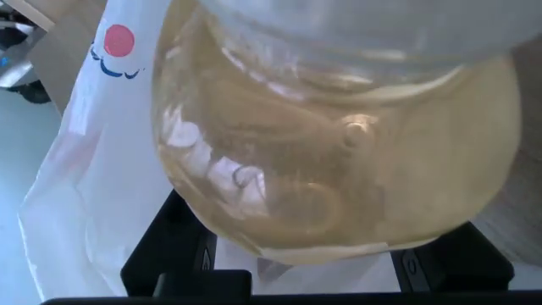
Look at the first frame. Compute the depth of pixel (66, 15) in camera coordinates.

Maybe 44.4 centimetres.

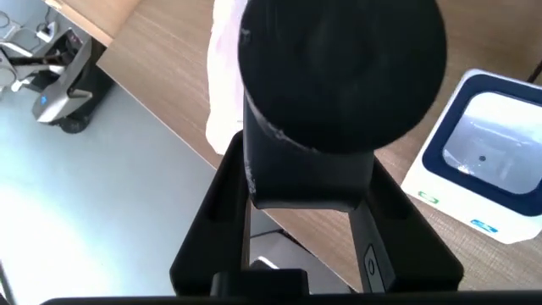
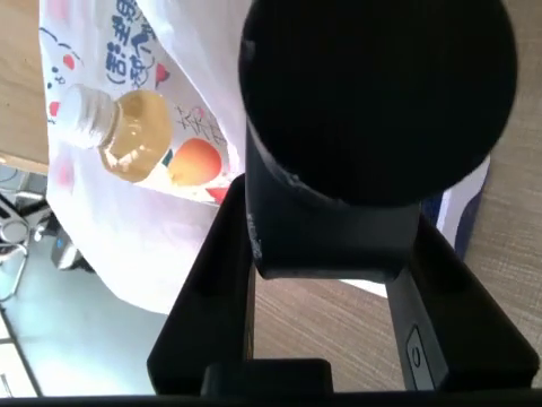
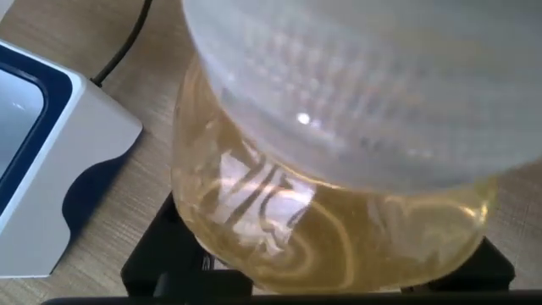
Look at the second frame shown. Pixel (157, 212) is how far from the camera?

Close to 128.6 centimetres.

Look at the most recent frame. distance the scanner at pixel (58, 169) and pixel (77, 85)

Estimated: 4.3 centimetres.

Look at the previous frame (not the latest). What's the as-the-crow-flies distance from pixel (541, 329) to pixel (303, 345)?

That's roughly 16.5 centimetres.

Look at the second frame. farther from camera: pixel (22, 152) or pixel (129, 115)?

Pixel (22, 152) is more distant.

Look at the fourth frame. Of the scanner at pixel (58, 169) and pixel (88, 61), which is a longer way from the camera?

I think pixel (88, 61).

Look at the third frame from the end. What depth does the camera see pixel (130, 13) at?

Maybe 58.2 centimetres.

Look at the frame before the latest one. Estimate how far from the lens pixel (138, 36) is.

Maybe 33.6 centimetres.

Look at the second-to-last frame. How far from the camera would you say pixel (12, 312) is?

Depth: 262.9 centimetres.

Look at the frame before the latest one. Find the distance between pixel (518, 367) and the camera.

It's 6.6 centimetres away.

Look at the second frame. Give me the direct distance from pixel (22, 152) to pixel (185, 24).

Somewhere around 201.7 centimetres.

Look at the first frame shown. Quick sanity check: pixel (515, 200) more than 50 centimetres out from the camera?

nope

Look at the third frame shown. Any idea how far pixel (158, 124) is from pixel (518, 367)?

Approximately 23.5 centimetres.

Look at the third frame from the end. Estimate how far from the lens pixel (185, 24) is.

It's roughly 51.0 centimetres from the lens.

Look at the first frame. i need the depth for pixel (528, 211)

About 18.7 centimetres from the camera.

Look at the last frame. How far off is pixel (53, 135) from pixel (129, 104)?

About 7.7 centimetres.

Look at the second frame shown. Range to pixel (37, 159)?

The camera is 174.5 centimetres from pixel (37, 159).

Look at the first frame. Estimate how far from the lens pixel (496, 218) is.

About 19.0 centimetres from the camera.

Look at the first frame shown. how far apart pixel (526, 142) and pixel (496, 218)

The distance is about 6.3 centimetres.

